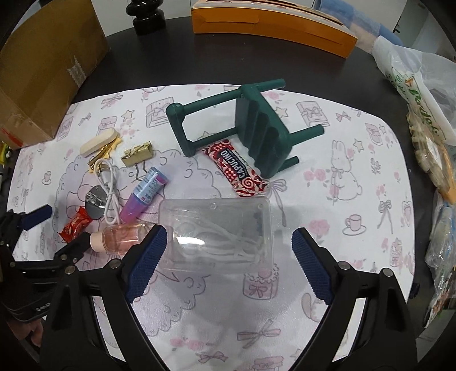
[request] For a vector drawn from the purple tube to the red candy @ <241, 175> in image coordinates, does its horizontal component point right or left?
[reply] Right.
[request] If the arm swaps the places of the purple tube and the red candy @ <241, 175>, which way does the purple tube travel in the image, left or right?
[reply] Right.
